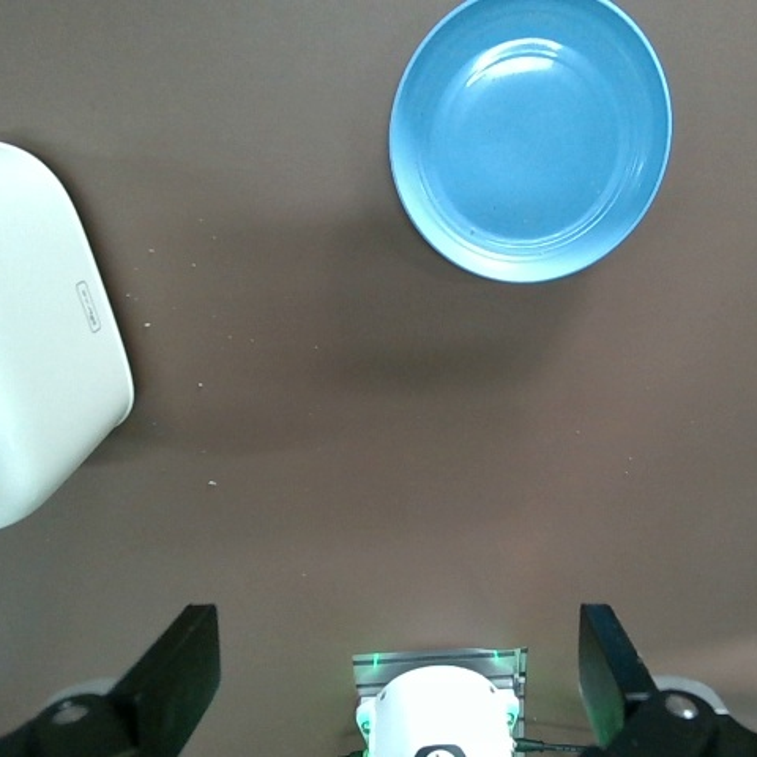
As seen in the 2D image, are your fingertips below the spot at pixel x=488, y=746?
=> No.
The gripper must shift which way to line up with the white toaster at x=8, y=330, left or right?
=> Left.
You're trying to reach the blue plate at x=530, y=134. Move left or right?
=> Right.
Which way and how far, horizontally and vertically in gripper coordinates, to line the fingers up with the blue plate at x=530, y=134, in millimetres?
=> 75 millimetres right, 219 millimetres up.
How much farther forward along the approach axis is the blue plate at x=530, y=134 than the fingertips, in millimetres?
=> ~299 millimetres.
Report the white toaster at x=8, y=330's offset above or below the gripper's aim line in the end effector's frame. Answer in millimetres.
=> 77 millimetres up.
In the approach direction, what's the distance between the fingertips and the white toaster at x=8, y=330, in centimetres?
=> ~20.2 centimetres.
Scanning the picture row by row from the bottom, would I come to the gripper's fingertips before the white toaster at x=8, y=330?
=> Yes.
